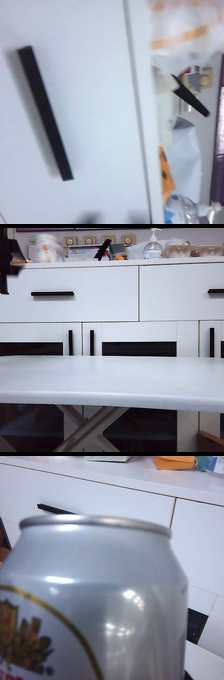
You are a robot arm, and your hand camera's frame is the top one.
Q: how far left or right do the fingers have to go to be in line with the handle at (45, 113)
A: I'd say 83 mm to the left.
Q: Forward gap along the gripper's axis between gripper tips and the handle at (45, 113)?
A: 143 mm or so.
